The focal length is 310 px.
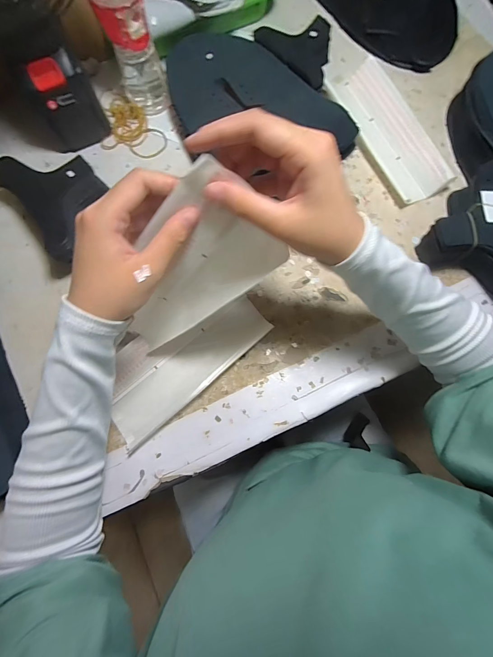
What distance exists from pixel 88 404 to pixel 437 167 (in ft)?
1.496

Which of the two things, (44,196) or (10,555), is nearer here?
(10,555)

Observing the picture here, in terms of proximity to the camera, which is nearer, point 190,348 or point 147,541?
point 190,348

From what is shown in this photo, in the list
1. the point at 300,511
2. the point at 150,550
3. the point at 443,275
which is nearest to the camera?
the point at 300,511

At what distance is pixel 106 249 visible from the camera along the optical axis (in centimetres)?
20.3

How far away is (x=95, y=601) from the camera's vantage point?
23.5 centimetres

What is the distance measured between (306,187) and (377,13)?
0.474m

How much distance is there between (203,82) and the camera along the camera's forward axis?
0.403 m

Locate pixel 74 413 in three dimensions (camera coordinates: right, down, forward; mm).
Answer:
(-127, 62, 230)

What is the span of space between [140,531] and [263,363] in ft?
3.569

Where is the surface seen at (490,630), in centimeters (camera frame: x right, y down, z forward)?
(10.6, 13.1, 13.6)

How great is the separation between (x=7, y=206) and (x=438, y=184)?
551mm

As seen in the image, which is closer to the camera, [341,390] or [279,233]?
[279,233]

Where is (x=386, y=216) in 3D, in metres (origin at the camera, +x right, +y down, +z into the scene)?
(0.177, -0.142, 0.396)

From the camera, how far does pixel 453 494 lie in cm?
23.3

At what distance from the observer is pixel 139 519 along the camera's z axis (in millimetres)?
1117

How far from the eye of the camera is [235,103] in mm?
397

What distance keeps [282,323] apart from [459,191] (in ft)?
0.904

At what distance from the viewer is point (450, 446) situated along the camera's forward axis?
270 millimetres

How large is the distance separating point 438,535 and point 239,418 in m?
0.202

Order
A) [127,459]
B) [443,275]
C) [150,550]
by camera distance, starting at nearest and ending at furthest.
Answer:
[127,459]
[443,275]
[150,550]

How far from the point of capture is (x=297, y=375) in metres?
0.353

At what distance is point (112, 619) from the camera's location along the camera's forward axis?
237 millimetres
